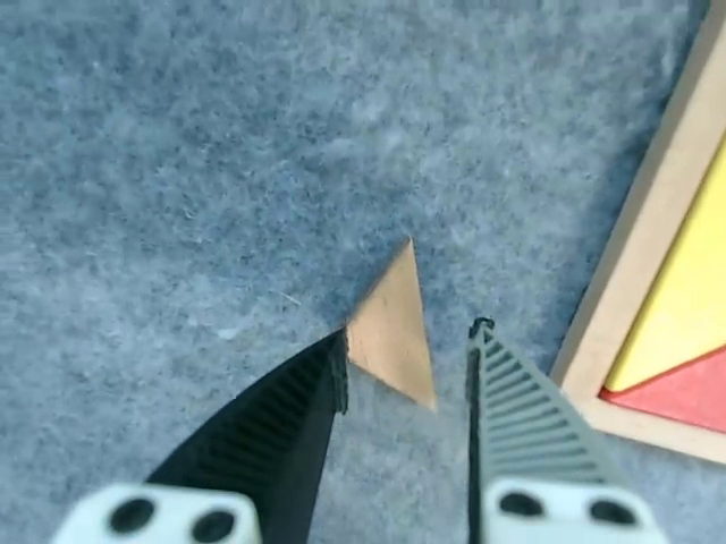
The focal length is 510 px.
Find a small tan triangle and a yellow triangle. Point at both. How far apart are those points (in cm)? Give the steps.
Small tan triangle: at (387, 331), depth: about 13.1 cm
Yellow triangle: at (678, 325), depth: about 12.2 cm
Difference in the image plane: about 6.9 cm
Depth difference = 13.1 - 12.2 = 0.9 cm
Total distance = sqrt(difference in the image plane^2 + depth difference^2) = sqrt(6.9^2 + 0.9^2) = 7.0 cm
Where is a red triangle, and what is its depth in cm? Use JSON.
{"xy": [686, 393], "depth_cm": 12.8}
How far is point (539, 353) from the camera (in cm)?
13.8
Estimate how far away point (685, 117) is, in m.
0.107
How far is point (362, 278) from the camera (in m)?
0.134
